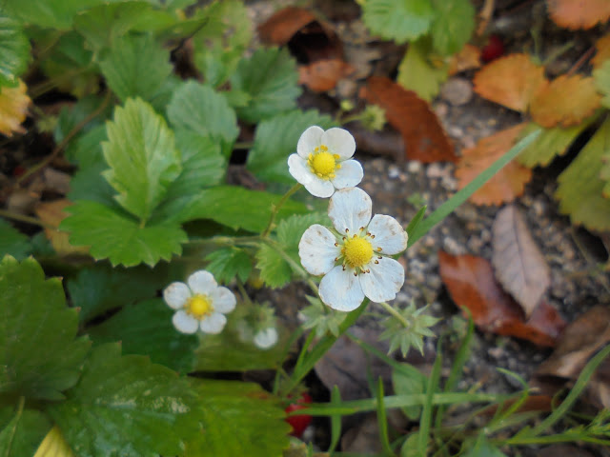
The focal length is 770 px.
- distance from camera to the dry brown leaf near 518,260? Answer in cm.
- About 18.6 cm.
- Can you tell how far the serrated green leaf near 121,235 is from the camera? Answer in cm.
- About 15.2 cm.
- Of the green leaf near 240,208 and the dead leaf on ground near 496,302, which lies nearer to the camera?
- The green leaf.
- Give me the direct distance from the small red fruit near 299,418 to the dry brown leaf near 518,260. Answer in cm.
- About 6.6 cm.
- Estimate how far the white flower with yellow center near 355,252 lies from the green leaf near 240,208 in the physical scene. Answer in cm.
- About 3.7 cm.
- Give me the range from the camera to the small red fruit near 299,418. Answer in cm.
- About 16.3 cm.
